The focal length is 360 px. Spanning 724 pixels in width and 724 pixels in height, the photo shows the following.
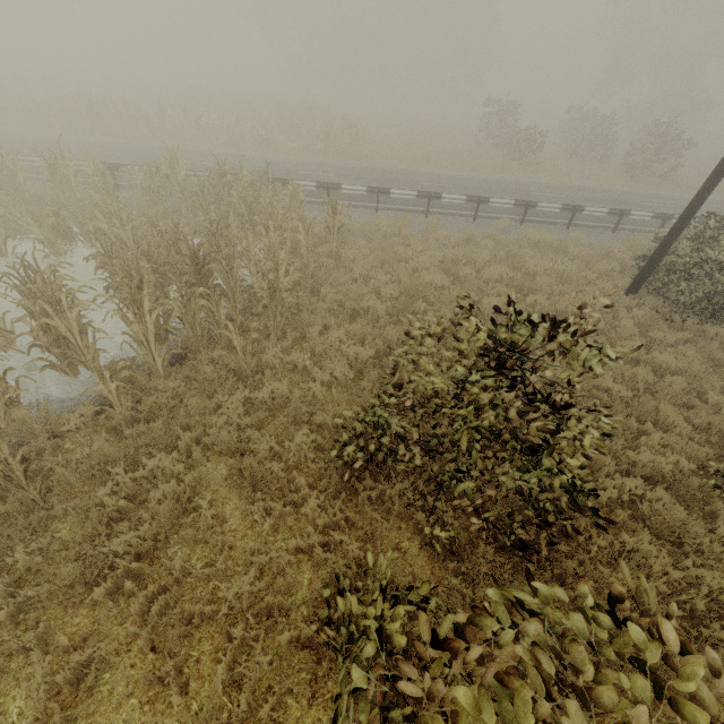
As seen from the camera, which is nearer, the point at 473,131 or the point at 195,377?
the point at 195,377

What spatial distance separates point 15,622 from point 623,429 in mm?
8828

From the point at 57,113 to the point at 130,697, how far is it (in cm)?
2879

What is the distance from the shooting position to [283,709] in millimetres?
3582

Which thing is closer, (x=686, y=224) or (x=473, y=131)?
(x=686, y=224)

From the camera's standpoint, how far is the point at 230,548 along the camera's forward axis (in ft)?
15.4

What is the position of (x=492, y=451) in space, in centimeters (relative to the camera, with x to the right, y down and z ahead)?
(139, 96, 385)

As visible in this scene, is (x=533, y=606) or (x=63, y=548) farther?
(x=63, y=548)

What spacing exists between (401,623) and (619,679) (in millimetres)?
1255

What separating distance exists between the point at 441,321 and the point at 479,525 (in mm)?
2650

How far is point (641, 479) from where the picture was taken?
608cm

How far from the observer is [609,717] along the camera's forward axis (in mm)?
3750

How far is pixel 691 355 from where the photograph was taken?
809 centimetres

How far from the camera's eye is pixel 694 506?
5512 mm

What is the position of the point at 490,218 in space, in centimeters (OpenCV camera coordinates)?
(542, -604, 1527)

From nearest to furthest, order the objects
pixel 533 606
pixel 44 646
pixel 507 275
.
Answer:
pixel 533 606
pixel 44 646
pixel 507 275

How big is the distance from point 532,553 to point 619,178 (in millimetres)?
28376

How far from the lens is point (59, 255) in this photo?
1016 centimetres

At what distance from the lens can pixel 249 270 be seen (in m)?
9.84

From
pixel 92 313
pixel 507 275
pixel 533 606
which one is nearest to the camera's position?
pixel 533 606
